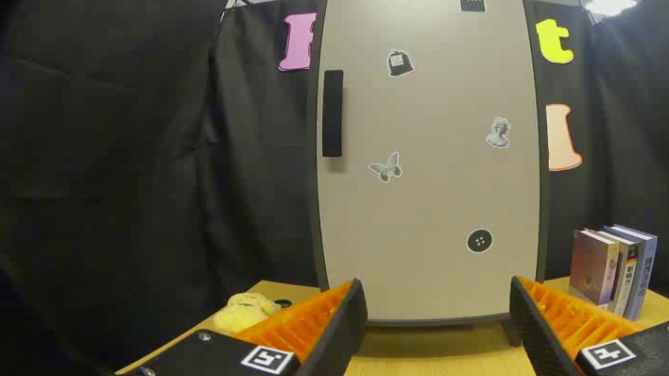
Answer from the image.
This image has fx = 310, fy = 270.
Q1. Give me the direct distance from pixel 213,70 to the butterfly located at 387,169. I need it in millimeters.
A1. Around 1187 millimeters

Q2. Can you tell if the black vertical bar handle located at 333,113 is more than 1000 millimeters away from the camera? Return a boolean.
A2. False

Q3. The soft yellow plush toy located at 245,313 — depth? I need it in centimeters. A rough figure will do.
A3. Around 60 centimeters

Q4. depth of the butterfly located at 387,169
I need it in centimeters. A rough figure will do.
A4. Around 45 centimeters

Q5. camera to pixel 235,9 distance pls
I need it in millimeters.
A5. Around 1331 millimeters

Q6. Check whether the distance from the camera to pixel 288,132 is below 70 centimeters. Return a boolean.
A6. False

